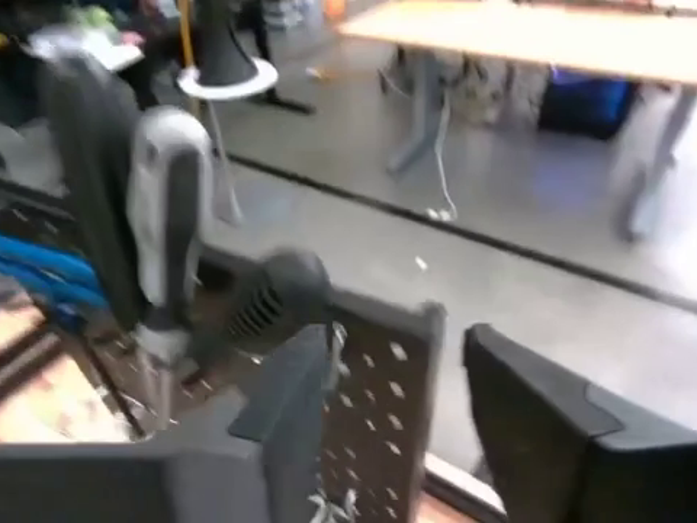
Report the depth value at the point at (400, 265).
Maybe 79.7 in.
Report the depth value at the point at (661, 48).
Maybe 71.8 in.
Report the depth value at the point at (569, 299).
Maybe 71.9 in.
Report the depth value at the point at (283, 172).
Maybe 104.0 in.
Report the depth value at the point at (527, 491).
Maybe 3.0 in.
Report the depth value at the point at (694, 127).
Maybe 109.6 in.
